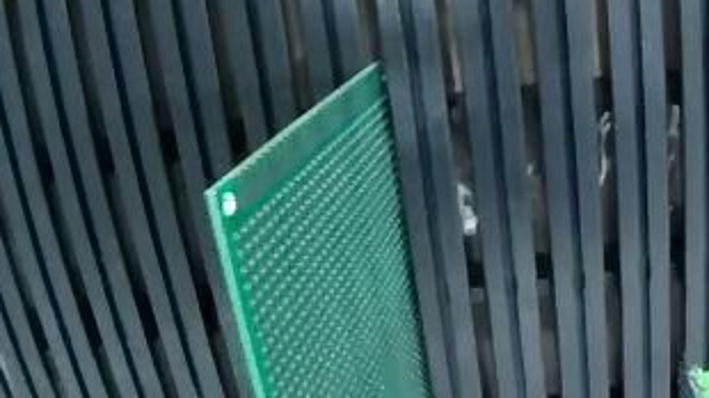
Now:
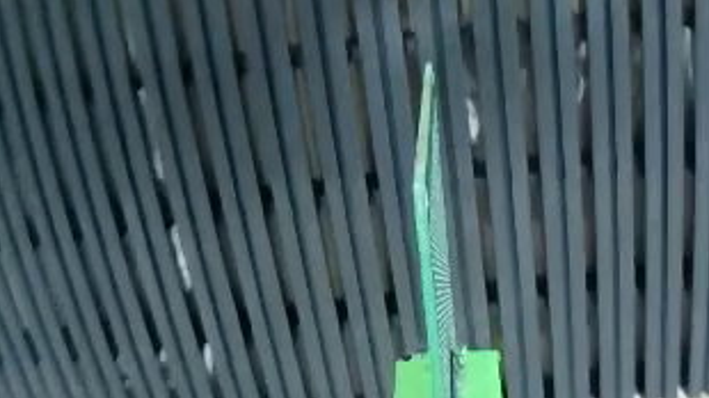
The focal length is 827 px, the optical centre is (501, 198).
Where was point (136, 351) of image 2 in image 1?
out of view
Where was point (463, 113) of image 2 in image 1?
[453, 204]
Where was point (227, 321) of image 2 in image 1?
out of view
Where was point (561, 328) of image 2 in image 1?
out of view
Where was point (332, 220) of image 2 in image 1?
hidden
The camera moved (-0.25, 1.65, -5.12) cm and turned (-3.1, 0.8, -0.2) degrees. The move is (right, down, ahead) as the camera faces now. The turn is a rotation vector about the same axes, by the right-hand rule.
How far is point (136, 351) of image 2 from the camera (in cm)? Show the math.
Match in image 1: out of view, so can't triangulate
Depth ~ 25.5 cm
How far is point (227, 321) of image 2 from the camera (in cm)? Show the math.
Match in image 1: out of view, so can't triangulate
Depth ~ 25.1 cm
